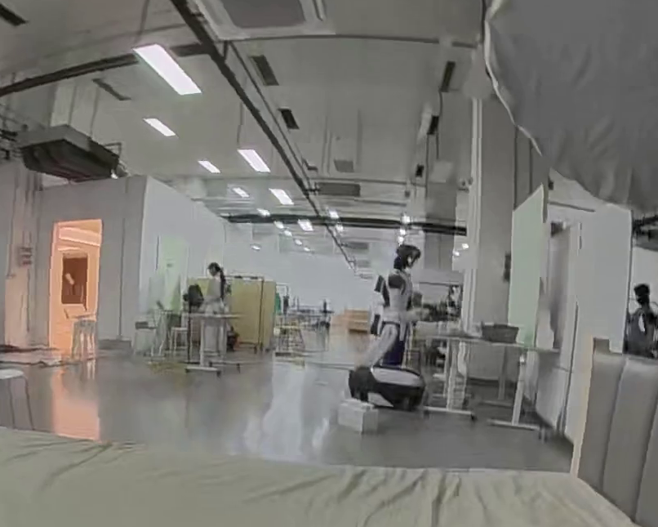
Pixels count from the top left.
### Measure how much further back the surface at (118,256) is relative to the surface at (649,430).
21.1 ft.

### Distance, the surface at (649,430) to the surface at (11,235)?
28.1 ft.

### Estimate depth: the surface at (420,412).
13.3 ft.

